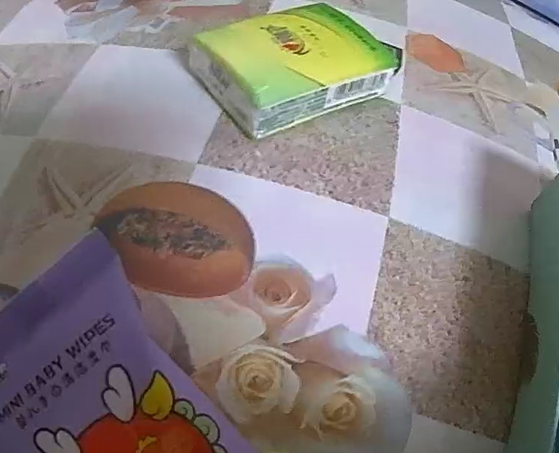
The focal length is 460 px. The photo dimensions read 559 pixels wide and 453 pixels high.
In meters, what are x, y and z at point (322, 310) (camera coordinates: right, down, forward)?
(0.013, 0.024, 0.133)

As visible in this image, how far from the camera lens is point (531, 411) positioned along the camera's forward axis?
0.11 meters

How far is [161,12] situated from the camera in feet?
0.67

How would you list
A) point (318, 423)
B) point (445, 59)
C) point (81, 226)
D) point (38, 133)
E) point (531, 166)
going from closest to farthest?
1. point (318, 423)
2. point (81, 226)
3. point (38, 133)
4. point (531, 166)
5. point (445, 59)

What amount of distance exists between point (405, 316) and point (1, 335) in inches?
4.61

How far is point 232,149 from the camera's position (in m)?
0.16

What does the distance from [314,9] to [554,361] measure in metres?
0.15

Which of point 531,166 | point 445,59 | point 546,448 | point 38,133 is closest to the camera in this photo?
point 546,448

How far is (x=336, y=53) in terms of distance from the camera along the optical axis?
16.2 centimetres

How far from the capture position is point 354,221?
0.493 ft

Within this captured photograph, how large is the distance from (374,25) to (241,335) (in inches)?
6.83

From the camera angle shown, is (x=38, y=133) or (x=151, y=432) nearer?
(x=151, y=432)

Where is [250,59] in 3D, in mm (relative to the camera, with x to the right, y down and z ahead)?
(-8, -60, 153)

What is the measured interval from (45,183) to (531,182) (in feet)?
0.62

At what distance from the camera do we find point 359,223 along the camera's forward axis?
150 mm

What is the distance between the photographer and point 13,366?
3.83 inches

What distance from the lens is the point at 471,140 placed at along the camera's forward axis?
0.592ft

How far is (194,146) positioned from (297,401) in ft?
0.31

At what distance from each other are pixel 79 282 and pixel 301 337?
2.50 inches

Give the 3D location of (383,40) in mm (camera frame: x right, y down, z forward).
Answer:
(53, -94, 208)

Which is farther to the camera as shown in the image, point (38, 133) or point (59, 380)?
point (38, 133)

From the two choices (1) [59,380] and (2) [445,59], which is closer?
(1) [59,380]

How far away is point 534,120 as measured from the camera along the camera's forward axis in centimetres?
19.8
